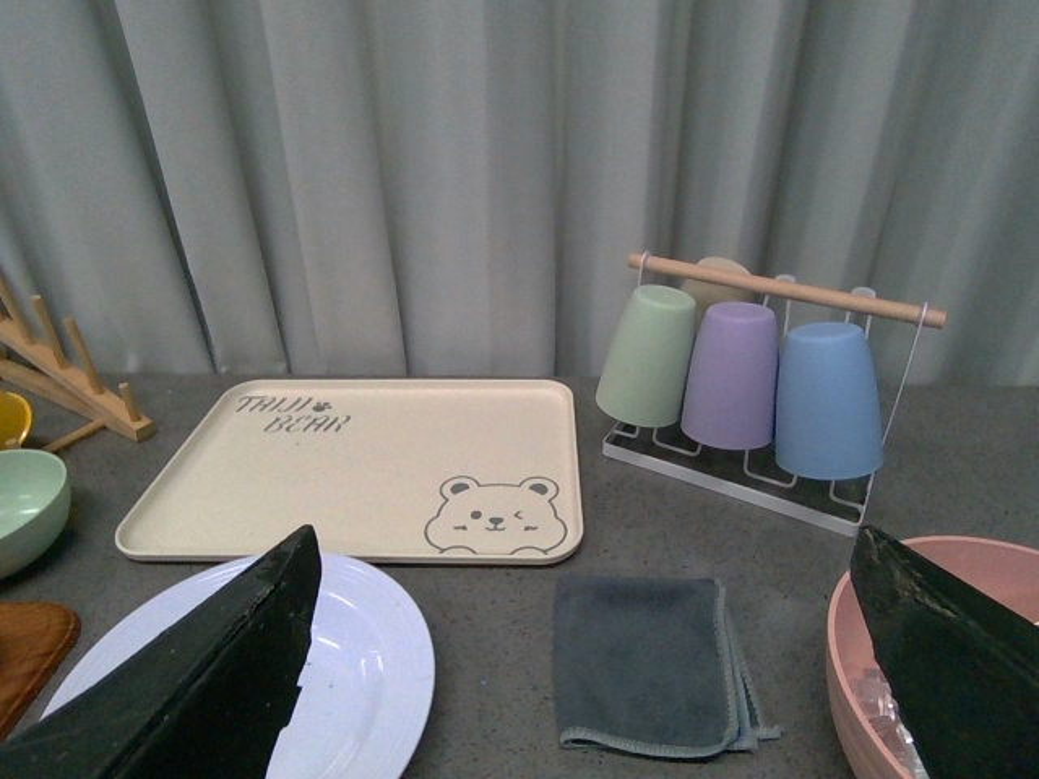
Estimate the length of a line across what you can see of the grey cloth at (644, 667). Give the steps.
Physical size ≈ 12.3 cm
Edge pixels: (552, 667), (745, 667)
Size in pixels = 745 - 552 = 193 px
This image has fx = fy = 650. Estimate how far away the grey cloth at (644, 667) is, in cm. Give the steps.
Distance = focal length * physical size / size in pixels = 650 * 12.3 / 193 = 41.4 cm
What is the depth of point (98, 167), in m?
0.65
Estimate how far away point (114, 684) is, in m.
0.07
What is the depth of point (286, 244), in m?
0.70
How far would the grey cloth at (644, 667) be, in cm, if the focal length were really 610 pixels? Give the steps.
Distance = focal length * physical size / size in pixels = 610 * 12.3 / 193 = 38.9 cm
